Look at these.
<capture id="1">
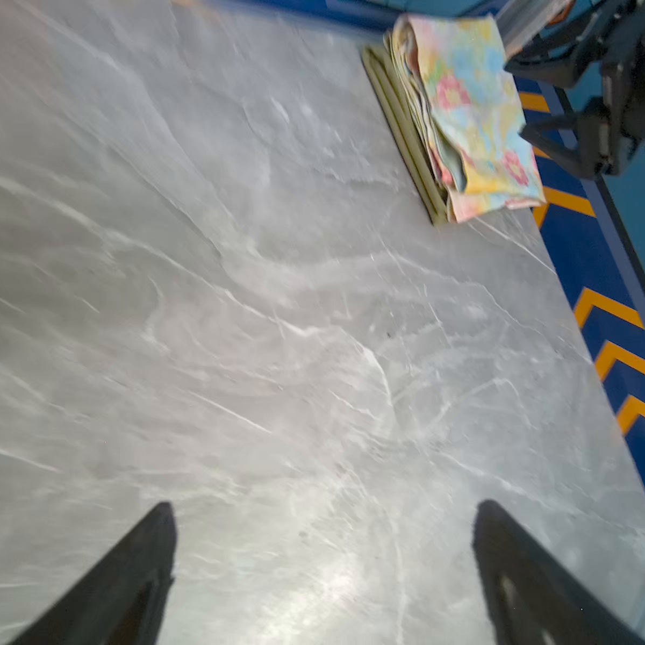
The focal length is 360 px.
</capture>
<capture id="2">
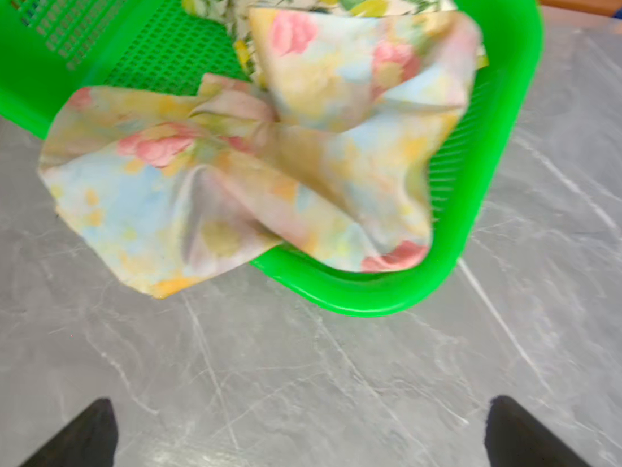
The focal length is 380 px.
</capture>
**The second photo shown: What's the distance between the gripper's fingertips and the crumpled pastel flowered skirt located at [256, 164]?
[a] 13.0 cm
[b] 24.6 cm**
a

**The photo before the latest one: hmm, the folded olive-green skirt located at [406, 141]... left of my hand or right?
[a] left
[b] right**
b

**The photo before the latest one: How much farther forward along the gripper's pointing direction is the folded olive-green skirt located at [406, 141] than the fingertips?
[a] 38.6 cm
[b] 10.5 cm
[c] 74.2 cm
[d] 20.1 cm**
a

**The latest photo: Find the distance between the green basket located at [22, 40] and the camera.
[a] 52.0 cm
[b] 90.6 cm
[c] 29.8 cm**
c

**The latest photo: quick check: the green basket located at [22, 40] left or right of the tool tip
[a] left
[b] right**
a

